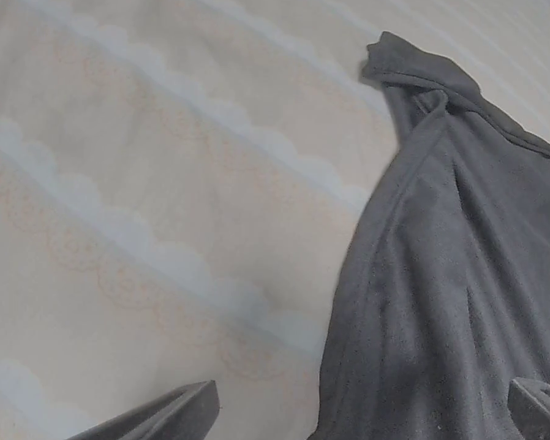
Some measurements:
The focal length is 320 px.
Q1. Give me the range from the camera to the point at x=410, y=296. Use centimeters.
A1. 14.3 cm

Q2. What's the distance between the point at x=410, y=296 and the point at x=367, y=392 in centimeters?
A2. 5.1 cm

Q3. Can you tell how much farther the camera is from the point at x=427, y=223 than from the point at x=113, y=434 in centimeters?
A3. 9.3 cm

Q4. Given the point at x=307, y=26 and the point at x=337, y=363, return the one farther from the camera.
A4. The point at x=307, y=26

